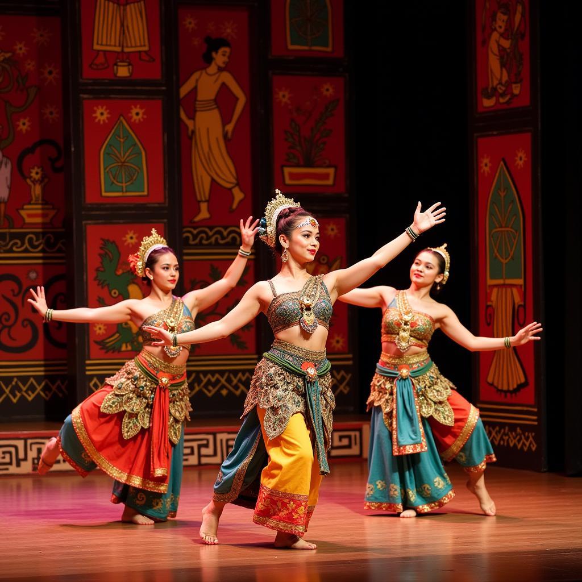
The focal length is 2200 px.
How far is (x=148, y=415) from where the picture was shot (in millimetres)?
10164

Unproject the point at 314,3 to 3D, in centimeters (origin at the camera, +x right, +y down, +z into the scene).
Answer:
(16, -201, 1541)

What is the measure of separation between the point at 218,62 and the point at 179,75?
0.98 feet

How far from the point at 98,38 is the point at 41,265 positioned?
1.83 meters

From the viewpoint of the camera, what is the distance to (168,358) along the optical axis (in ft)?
33.4

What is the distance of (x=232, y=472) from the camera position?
8.70 metres

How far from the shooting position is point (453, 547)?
28.5 ft

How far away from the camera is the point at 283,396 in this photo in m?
8.41

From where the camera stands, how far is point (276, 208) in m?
8.94

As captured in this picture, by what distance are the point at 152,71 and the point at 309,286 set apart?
20.0 feet

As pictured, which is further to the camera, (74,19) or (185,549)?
(74,19)

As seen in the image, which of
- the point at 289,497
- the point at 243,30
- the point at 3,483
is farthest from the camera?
the point at 243,30

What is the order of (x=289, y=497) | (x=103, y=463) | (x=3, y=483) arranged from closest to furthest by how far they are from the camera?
(x=289, y=497)
(x=103, y=463)
(x=3, y=483)

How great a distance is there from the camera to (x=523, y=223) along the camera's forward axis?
43.0 feet

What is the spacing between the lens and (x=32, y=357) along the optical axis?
1532 cm

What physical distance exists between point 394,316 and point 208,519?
6.37 ft

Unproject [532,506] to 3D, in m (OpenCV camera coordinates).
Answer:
(1.18, 1.05, 10.76)

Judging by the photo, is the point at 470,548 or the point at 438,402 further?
the point at 438,402

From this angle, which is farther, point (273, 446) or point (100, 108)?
point (100, 108)

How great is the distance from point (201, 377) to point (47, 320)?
5.53 metres

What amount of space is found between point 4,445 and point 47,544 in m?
4.43

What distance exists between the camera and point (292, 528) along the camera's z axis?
27.3 ft

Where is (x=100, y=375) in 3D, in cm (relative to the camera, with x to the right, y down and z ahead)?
(-125, 55, 1441)
